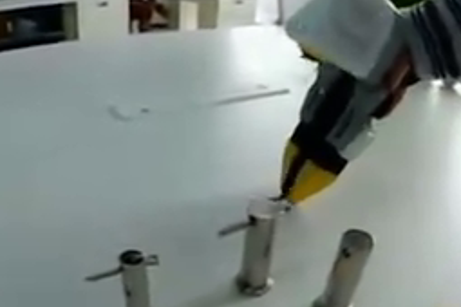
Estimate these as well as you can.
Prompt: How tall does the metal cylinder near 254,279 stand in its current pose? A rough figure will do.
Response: 6 centimeters

